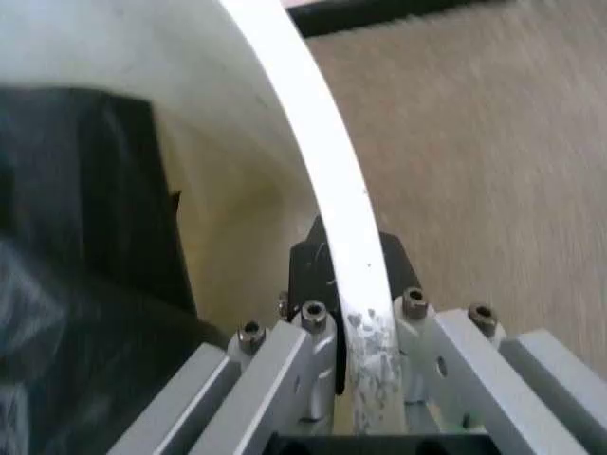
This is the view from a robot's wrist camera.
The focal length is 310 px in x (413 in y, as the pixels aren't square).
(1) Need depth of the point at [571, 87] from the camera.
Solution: 38.3 centimeters
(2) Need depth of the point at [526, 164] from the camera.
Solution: 39.1 centimeters
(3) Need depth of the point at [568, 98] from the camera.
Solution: 38.3 centimeters
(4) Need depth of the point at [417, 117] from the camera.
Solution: 43.9 centimeters
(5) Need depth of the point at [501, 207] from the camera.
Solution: 39.6 centimeters
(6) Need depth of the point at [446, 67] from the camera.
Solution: 43.1 centimeters
